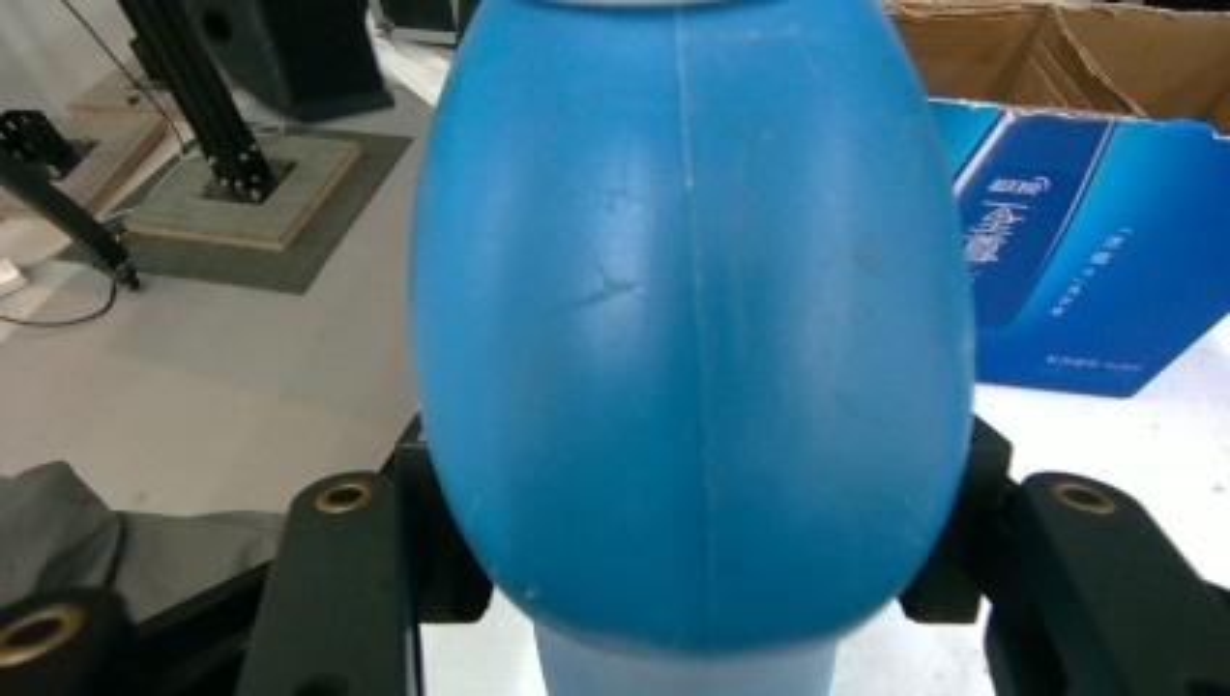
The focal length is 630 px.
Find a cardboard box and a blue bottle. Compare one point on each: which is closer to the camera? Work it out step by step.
Cardboard box: at (1077, 94), depth ≈ 26.1 cm
Blue bottle: at (688, 285), depth ≈ 5.6 cm
Depths: 5.6 < 26.1
Closer: blue bottle
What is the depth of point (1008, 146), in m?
0.243
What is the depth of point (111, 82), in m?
1.857
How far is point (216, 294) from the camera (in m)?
1.337
